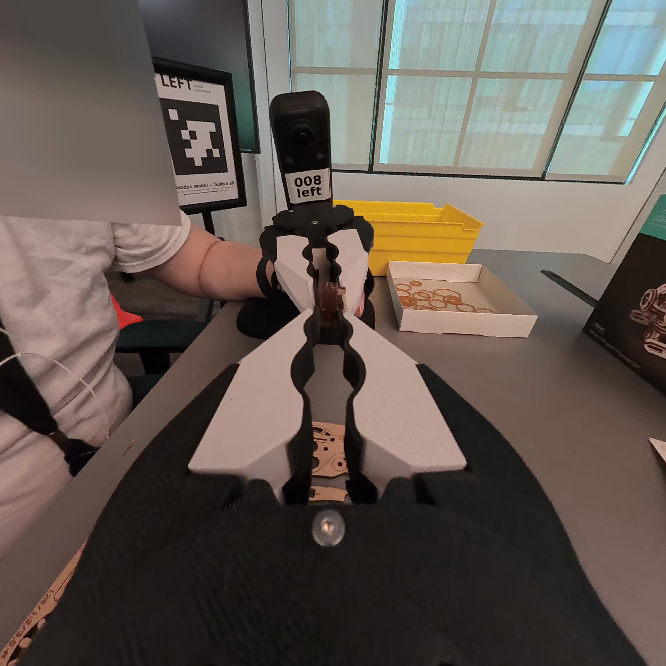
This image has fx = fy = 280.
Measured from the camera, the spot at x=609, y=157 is 2.4 m away.
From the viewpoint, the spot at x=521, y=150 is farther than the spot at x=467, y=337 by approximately 2.1 m.
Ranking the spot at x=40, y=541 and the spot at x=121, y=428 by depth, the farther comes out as the spot at x=121, y=428.
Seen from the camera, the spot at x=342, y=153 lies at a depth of 2.6 m.
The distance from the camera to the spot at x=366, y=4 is 2.1 m.
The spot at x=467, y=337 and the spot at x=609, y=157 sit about 3.4 m from each other.
